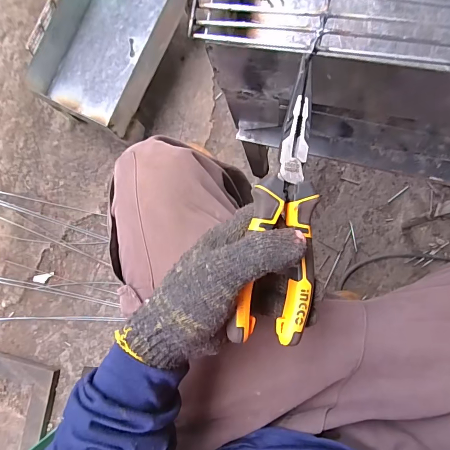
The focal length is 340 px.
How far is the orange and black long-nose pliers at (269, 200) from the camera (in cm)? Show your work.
Edges: (302, 58), (251, 334)
Physical size across the view: about 20.4 cm
Apparent size = sqrt((302 - 251)^2 + (334 - 58)^2) = 281 px
Depth = focal length * physical size / apparent size = 340 * 20.4 / 281 = 24.7 cm
